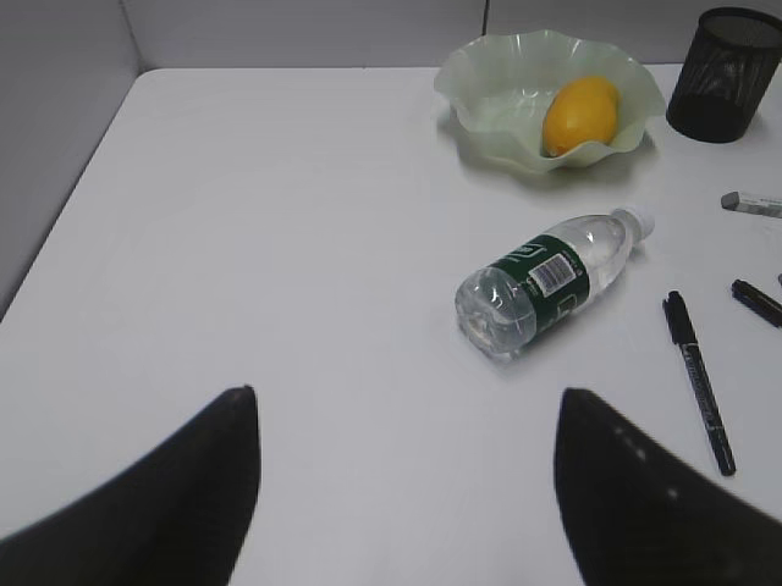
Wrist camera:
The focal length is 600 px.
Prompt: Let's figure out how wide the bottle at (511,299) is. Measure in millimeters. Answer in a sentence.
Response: The bottle at (511,299) measures 56 millimeters across.

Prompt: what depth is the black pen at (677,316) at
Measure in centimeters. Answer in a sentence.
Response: The depth of the black pen at (677,316) is 43.9 centimeters.

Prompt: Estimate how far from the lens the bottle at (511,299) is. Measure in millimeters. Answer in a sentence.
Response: From the lens, the bottle at (511,299) is about 394 millimeters away.

